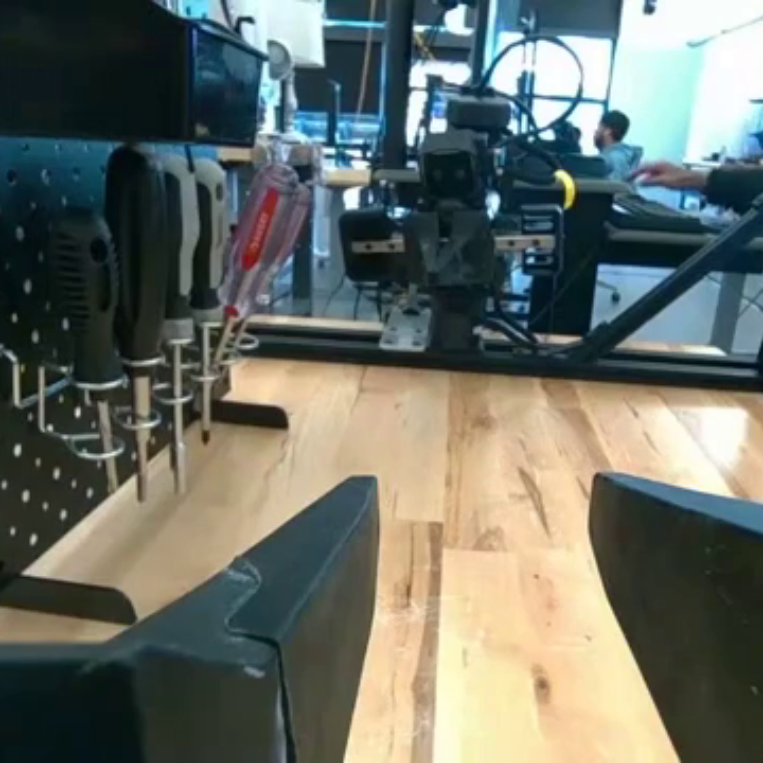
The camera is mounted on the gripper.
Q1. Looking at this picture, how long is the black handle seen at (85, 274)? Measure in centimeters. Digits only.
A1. 8.0

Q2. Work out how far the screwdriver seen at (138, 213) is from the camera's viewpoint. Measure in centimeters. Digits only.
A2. 32.7

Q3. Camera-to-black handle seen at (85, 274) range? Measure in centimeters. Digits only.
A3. 29.6

